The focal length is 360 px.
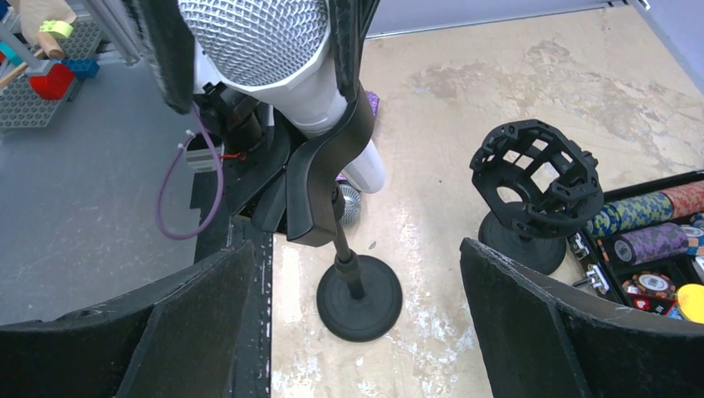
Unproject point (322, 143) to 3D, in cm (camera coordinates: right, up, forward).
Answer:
(-1.8, 3.0, 18.0)

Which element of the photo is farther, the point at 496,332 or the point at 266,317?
the point at 266,317

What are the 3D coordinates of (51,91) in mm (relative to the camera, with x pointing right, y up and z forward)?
(-558, 204, 647)

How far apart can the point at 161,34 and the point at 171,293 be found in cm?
9.3

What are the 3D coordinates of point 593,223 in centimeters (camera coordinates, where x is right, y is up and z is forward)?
(29.3, -2.4, 44.7)

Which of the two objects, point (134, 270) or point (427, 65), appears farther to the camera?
point (427, 65)

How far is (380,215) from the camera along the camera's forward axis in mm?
523

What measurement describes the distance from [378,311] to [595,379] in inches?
15.32

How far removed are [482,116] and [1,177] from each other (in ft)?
2.688

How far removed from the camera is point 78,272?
510 mm

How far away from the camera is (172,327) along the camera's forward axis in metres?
0.085

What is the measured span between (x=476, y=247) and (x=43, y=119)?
803 mm

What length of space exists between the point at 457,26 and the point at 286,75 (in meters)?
0.703

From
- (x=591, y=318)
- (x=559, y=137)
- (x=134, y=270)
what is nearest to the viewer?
(x=591, y=318)

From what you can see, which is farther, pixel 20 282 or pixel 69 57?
pixel 69 57

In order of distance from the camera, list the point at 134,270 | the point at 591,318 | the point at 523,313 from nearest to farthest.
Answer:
the point at 591,318
the point at 523,313
the point at 134,270

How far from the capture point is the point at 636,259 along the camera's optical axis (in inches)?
16.68

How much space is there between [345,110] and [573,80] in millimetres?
599

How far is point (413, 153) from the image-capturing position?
56.9 centimetres

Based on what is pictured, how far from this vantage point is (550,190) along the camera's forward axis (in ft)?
0.846

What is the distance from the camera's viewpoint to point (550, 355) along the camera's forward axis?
0.266ft

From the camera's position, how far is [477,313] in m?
0.126

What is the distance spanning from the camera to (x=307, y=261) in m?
0.498
